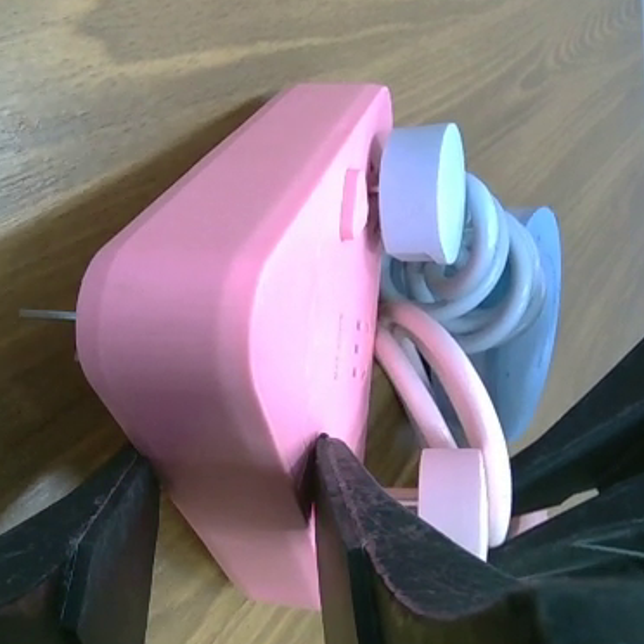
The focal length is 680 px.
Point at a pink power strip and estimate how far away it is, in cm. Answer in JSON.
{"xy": [227, 309], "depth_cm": 10.3}
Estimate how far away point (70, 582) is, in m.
0.080
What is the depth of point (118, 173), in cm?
16.5
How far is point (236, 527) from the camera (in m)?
0.153
